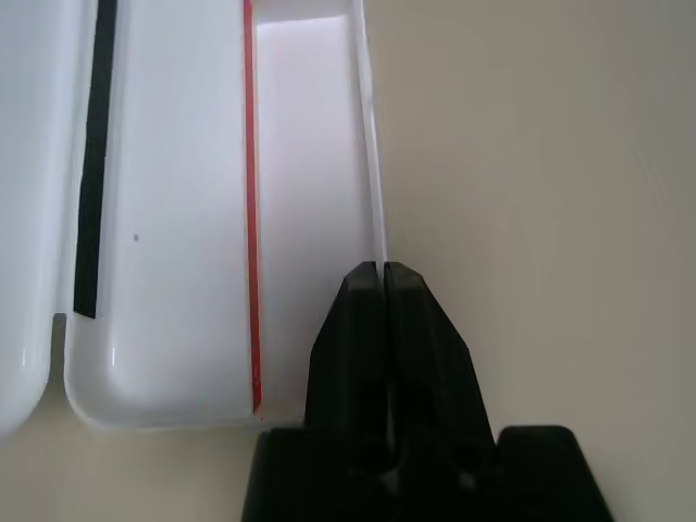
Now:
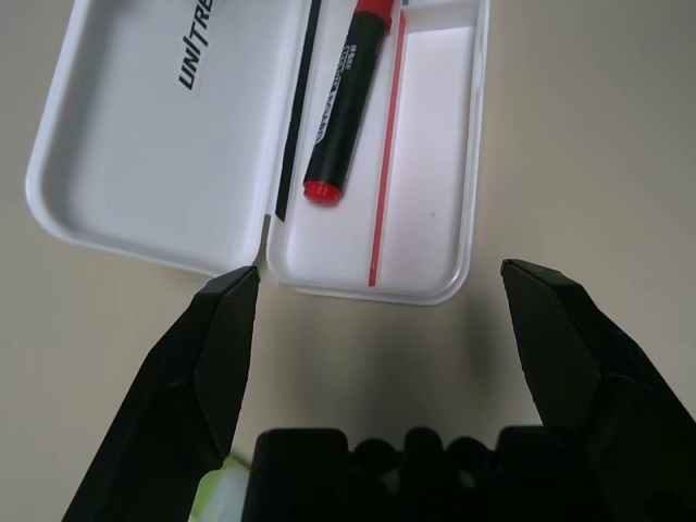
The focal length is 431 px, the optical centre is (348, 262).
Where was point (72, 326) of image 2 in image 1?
out of view
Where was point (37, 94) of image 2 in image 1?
out of view
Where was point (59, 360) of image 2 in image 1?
out of view
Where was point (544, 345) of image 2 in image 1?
on the gripper
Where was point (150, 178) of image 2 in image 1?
out of view
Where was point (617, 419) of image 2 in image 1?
on the gripper
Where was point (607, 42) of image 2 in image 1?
out of view
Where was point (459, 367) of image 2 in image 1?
out of view
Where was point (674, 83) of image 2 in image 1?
out of view
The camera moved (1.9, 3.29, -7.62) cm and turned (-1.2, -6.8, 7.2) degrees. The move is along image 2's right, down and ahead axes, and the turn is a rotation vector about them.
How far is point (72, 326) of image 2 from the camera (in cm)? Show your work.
Match in image 1: out of view, so can't triangulate
Depth by eye ≈ 21.3 cm
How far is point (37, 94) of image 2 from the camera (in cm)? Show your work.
Match in image 1: out of view, so can't triangulate
Depth by eye ≈ 25.9 cm
